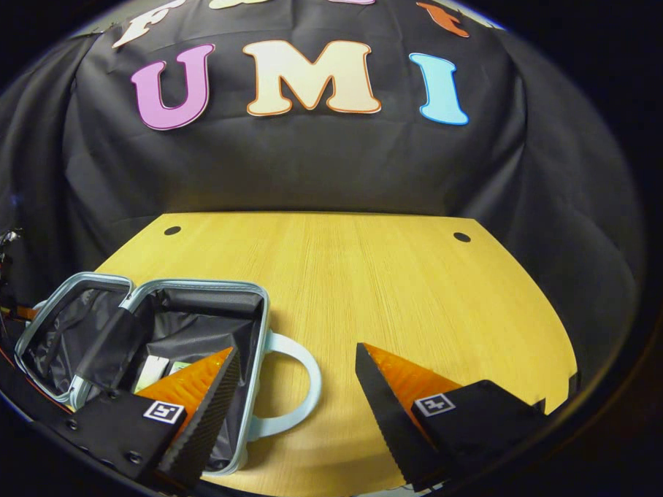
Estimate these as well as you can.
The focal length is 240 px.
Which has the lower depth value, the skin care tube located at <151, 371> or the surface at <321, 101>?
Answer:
skin care tube located at <151, 371>
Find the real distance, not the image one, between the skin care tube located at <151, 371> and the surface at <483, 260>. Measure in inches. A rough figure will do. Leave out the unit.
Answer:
30
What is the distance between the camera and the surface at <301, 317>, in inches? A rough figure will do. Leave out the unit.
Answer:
14
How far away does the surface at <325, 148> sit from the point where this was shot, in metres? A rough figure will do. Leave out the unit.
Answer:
0.59
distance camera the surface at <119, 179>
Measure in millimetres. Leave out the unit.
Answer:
510
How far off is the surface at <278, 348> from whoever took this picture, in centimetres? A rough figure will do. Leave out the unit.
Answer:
27
